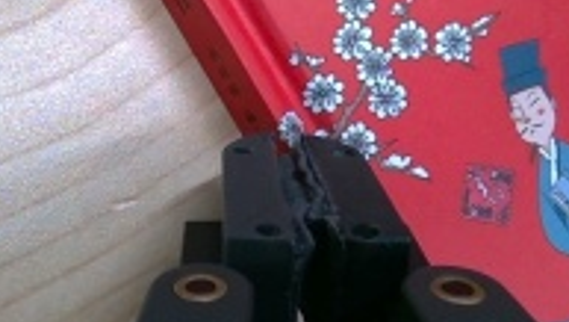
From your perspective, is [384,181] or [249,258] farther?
[384,181]

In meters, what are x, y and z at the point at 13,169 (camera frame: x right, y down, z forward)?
(-0.041, 0.001, 0.092)

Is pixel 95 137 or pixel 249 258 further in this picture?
pixel 95 137

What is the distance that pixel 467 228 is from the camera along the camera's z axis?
107 millimetres

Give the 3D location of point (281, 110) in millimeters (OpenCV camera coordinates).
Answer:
(-1, -7, 97)

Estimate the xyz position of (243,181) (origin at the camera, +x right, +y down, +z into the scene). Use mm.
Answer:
(-6, 3, 83)

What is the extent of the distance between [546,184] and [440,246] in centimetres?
2.3

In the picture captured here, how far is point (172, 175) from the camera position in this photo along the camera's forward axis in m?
0.106

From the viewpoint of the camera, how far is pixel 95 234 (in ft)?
0.317

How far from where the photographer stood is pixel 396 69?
0.106 meters

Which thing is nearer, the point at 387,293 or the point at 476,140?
the point at 387,293

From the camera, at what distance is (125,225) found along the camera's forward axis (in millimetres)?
99

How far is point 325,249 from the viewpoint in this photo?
7.6cm

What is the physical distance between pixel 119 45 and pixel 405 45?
0.047 m

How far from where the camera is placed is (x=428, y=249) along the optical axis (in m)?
0.104

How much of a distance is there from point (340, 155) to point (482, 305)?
0.031 m

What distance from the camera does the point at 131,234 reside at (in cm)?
9.9

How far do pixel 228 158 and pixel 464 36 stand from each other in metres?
0.048

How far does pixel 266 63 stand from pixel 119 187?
0.099ft

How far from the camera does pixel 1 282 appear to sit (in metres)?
0.088
